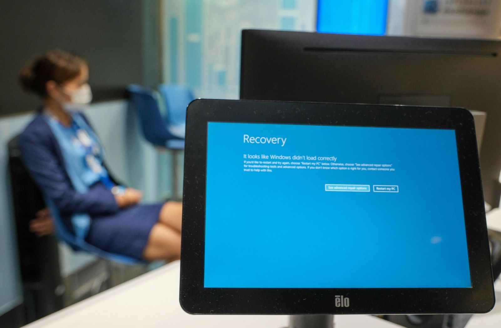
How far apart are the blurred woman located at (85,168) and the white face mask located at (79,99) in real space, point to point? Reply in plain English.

0.9 feet

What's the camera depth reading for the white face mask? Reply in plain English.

About 9.0 feet from the camera.

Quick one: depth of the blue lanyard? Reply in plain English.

Estimated at 9.1 feet.

